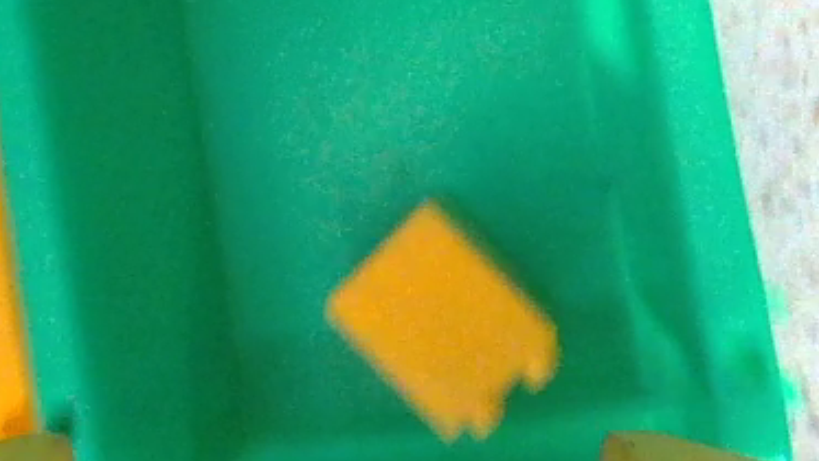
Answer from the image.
Question: Teleop here, how wide is the orange lego at <429, 308> so I can set the jaws? (Unit: m)
Answer: 0.039 metres

Question: How far is the orange lego at <429, 308> from me, looking through this camera? (Unit: m)
Answer: 0.180 metres

